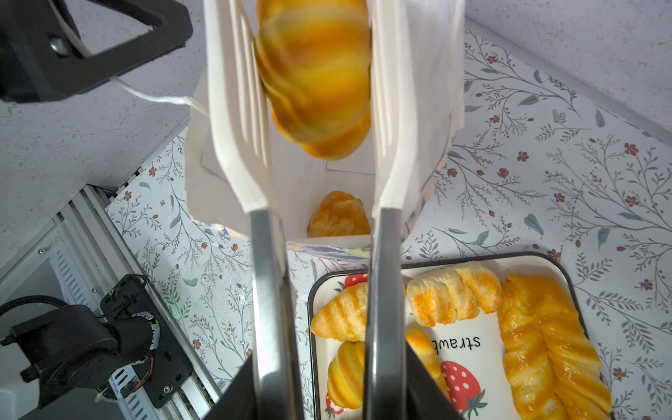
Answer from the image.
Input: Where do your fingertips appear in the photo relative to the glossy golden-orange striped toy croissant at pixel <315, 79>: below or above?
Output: In the photo, the fingertips are below the glossy golden-orange striped toy croissant at pixel <315, 79>.
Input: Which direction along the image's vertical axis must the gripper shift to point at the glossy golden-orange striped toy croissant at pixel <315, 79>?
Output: Head up to aim at the glossy golden-orange striped toy croissant at pixel <315, 79>.
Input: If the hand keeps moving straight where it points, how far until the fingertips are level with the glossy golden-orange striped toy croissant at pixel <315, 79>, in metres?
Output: Estimated 0.038 m.
